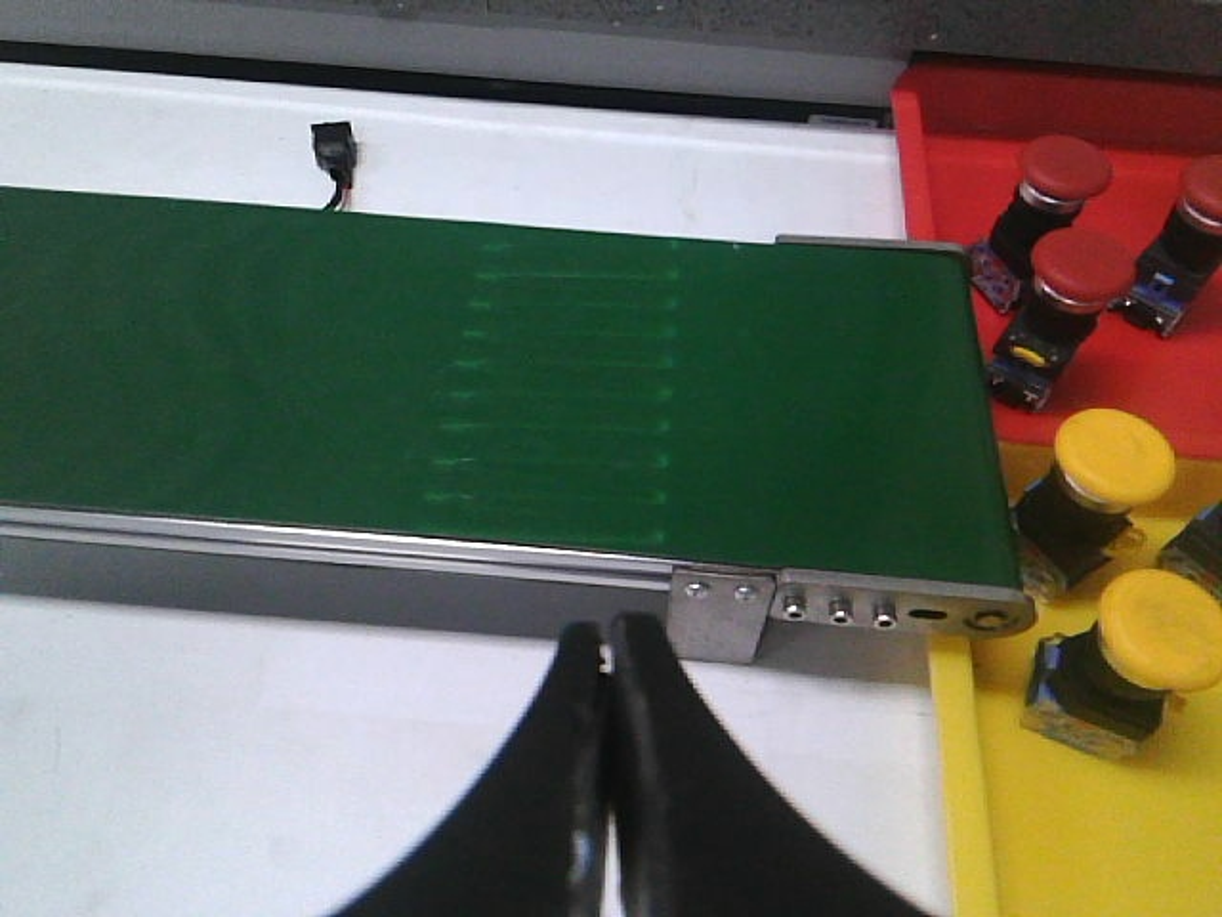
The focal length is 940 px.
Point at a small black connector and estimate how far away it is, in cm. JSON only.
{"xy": [333, 138], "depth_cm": 50.4}
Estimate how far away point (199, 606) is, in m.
0.361
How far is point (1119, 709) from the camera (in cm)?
30.5
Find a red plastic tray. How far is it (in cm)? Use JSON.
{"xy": [965, 113], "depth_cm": 51.6}
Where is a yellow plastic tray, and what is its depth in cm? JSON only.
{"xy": [1058, 831], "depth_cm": 31.5}
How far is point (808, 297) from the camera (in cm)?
36.5
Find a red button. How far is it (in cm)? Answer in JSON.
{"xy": [1062, 167], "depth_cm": 40.0}
